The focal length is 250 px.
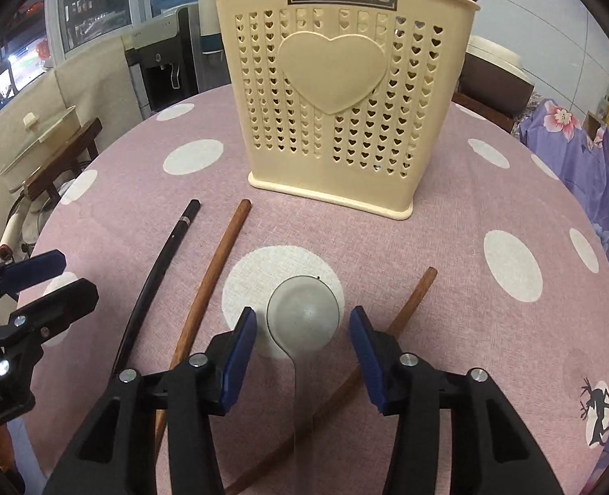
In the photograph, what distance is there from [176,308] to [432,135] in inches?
7.14

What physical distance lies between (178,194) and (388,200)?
17.3 centimetres

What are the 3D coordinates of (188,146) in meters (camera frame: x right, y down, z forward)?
(-0.134, -0.117, 0.249)

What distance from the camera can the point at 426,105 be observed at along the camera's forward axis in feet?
0.34

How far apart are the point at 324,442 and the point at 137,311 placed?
5.10 inches

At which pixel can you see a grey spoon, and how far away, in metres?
(303,316), 0.129 metres

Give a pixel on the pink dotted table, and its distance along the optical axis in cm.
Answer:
(465, 215), 17.9 cm

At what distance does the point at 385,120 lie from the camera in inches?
4.80

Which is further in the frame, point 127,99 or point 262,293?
point 127,99

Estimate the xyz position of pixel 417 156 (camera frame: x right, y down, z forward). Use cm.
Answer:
(6.8, -5.5, 13.2)

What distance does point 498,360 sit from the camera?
0.10 m

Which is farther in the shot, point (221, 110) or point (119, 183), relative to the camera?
point (221, 110)

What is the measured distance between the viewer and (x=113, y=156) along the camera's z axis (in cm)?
26.2

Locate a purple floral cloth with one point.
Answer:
(578,150)

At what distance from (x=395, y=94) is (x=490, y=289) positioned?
14.0 cm

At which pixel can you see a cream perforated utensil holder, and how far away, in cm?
(331, 106), 12.4 cm

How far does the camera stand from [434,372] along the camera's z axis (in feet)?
0.21

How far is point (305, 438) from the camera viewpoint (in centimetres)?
9.0

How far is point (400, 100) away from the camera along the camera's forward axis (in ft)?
0.35

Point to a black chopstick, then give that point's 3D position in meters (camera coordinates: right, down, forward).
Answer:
(162, 267), at (-0.095, 0.013, 0.146)

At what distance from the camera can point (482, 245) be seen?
159 millimetres

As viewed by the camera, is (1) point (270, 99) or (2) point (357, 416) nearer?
(2) point (357, 416)
